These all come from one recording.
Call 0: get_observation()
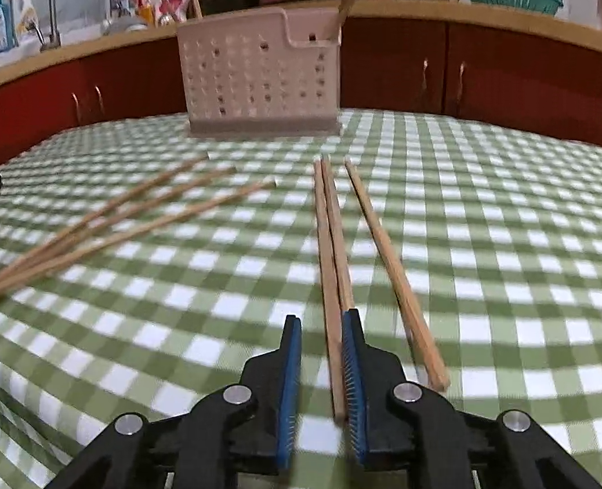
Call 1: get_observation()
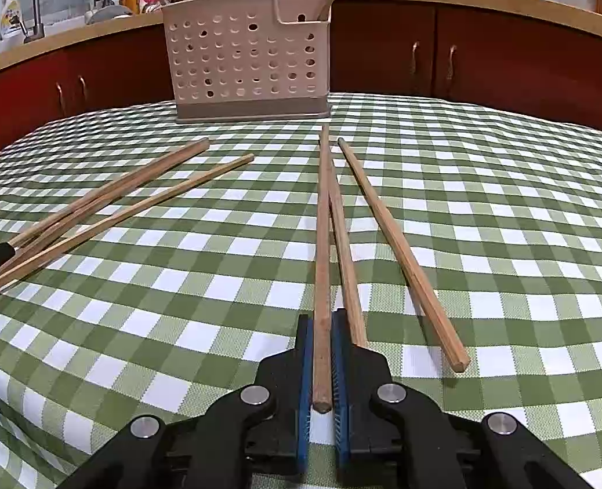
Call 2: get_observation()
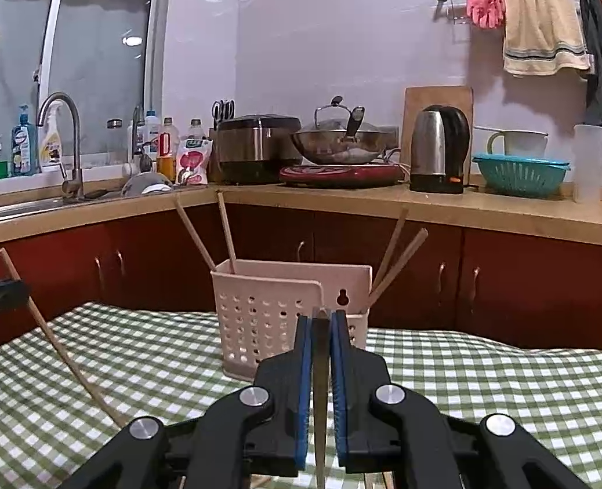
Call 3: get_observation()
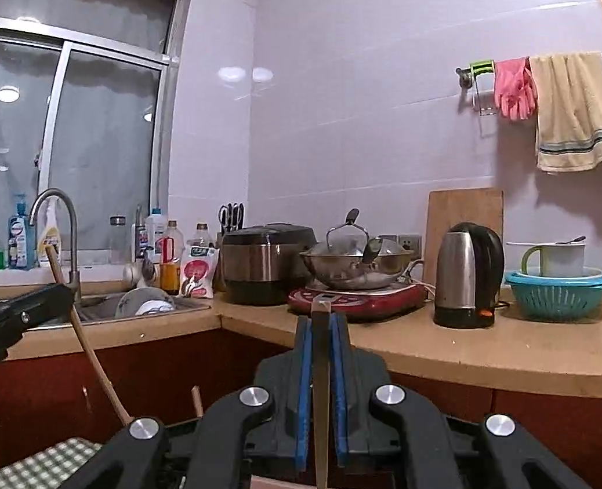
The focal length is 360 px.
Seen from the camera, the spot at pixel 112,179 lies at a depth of 1.443 metres.
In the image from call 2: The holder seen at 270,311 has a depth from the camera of 0.400 metres.
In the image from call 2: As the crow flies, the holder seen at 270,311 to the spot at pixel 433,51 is 1.160 metres.
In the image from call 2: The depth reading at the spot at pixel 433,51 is 1.090 metres.
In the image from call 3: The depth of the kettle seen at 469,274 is 0.716 metres.
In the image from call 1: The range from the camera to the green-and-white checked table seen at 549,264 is 0.154 metres.
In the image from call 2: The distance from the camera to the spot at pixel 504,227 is 0.573 metres.
